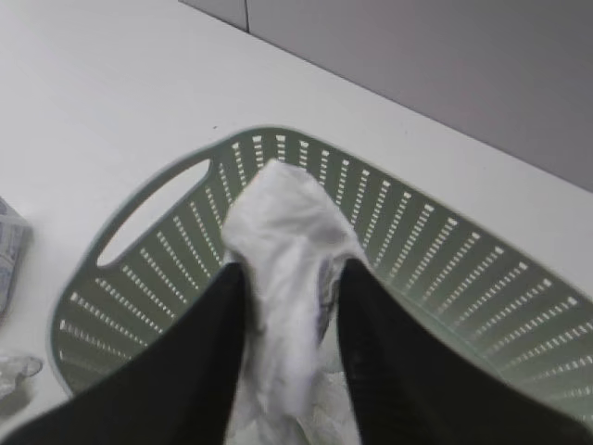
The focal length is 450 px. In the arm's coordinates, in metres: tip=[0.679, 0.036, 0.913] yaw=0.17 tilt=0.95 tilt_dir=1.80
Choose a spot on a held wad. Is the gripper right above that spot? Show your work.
Held wad: at (288, 279)
Going straight down, the gripper lands at: (294, 301)
Error right in the picture ≈ 0.000 m
Error up in the picture ≈ 0.004 m
Picture right, in the arm's axes = (cos(yaw), sin(yaw)) = (cos(0.17), sin(0.17)) = (0.986, 0.169)
Picture up, in the arm's axes = (-sin(yaw), cos(yaw)) = (-0.169, 0.986)
Move = error right · picture right + error up · picture up = 0.000 · (0.986, 0.169) + 0.004 · (-0.169, 0.986) = (-0.001, 0.004) m
New position = tip + move = (0.679, 0.036) + (-0.001, 0.004) = (0.678, 0.040) m
Length of the move = √((-0.001)² + 0.004²) = 0.004 m
Lined up (within 0.02 m)? 0.004 < 0.02, so yes
